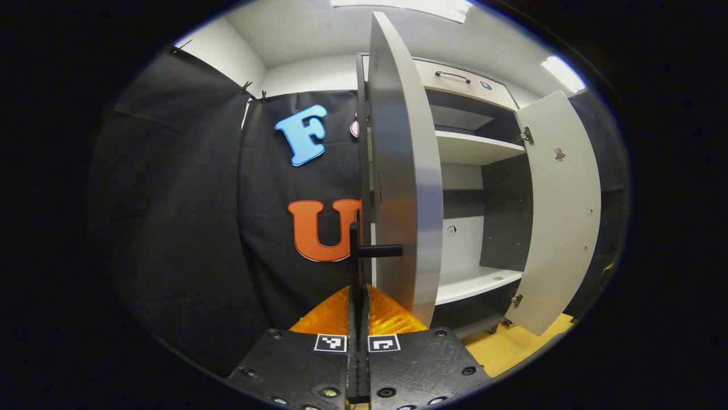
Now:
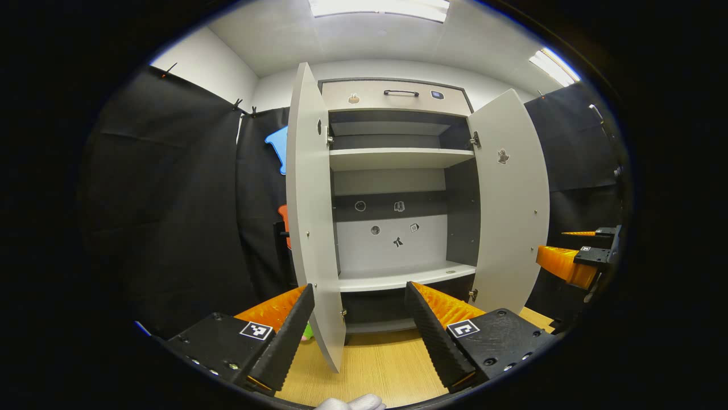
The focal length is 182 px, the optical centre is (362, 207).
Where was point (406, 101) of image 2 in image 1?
[459, 85]
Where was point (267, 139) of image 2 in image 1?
[278, 125]
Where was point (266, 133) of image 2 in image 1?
[276, 119]
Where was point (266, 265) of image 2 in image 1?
[271, 272]
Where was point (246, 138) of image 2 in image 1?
[253, 123]
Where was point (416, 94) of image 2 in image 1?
[467, 81]
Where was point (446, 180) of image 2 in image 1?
[483, 179]
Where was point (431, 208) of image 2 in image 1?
[468, 208]
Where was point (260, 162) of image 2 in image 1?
[268, 151]
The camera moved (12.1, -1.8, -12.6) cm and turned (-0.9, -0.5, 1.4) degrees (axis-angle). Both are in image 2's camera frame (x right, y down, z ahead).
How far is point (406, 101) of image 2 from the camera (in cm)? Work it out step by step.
In image 1: (459, 85)
Lens distortion: too large to triangulate
Depth ≈ 43.8 cm
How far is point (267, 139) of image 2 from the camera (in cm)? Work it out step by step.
In image 1: (278, 125)
Lens distortion: too large to triangulate
Depth ≈ 83.7 cm
